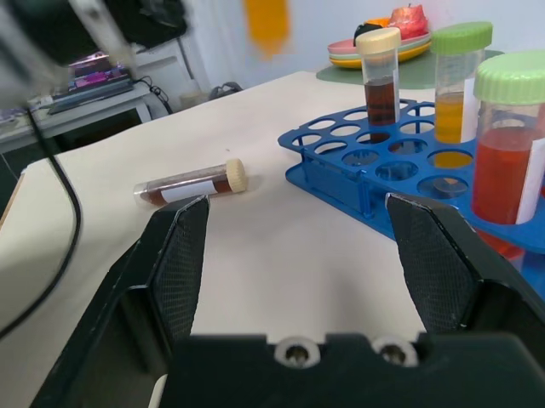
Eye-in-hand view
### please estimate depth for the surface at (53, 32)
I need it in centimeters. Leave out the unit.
17.5

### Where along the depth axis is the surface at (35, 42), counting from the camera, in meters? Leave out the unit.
0.176

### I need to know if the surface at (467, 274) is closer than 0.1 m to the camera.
yes

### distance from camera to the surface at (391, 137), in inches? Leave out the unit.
10.6

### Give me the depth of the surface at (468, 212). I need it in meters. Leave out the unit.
0.192

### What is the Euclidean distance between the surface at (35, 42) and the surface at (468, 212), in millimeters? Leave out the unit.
255

